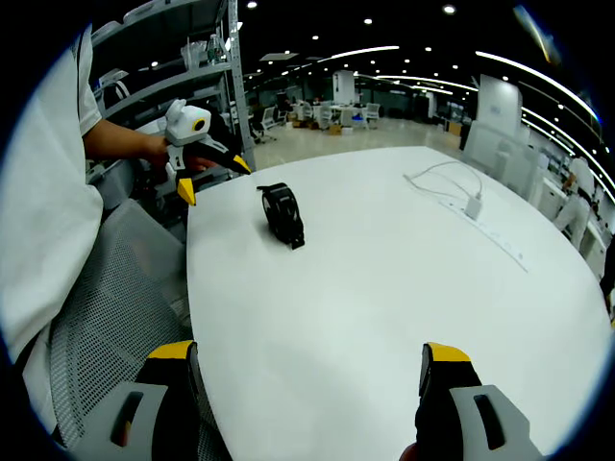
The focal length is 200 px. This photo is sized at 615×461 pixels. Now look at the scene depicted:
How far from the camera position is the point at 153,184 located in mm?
870

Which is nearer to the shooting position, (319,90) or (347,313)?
(347,313)

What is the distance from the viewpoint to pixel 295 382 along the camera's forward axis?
174mm

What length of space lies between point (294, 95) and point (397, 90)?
289.0 centimetres

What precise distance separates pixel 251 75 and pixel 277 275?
6.10 m

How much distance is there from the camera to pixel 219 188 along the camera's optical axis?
564 mm

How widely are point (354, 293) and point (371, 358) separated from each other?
0.09m

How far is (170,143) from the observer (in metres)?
0.27

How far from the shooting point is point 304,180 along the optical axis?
53.0cm

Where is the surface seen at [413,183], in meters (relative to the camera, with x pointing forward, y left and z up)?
(0.472, -0.274, 0.157)

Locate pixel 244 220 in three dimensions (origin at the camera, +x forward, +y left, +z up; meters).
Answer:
(0.414, 0.138, 0.049)

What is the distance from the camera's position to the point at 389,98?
4263mm

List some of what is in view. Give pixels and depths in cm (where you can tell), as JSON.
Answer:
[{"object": "grey mesh chair", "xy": [115, 288]}, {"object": "tape measure", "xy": [282, 212], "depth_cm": 32.2}]

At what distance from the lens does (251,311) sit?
0.24 metres

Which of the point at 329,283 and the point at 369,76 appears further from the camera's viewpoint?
the point at 369,76

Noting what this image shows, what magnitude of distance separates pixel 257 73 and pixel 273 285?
20.117 feet

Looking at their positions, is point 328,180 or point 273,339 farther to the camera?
point 328,180

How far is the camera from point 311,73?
414.6cm
